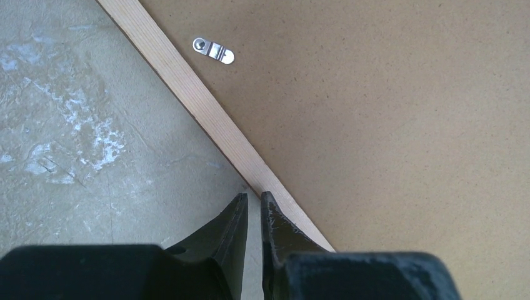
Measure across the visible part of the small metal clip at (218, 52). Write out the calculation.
Real size ~ 2.4 cm
Opposite edges: (193, 41), (234, 59)
Size in pixels = sqrt((234 - 193)**2 + (59 - 41)**2) = 45 px
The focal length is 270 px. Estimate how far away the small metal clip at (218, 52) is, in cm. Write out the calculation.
Depth = focal length * real size / size in pixels = 270 * 2.4 / 45 = 14.4 cm
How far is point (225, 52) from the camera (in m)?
0.150
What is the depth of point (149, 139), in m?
0.151
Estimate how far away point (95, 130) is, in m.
0.143
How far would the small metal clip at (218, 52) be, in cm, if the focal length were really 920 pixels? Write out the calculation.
Depth = focal length * real size / size in pixels = 920 * 2.4 / 45 = 49.1 cm
